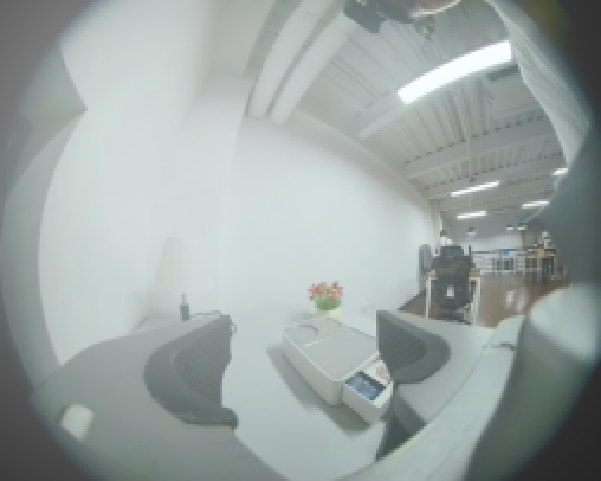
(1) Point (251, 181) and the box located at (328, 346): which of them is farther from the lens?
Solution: point (251, 181)
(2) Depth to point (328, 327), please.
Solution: 1.4 feet
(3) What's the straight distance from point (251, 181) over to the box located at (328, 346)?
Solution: 3.8 feet
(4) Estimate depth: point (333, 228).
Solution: 4.7 feet
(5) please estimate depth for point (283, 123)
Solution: 3.9 feet
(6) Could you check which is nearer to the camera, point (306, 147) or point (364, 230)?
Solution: point (306, 147)
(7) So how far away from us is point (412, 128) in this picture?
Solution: 5.1 feet
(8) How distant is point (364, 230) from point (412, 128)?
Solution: 6.3 feet
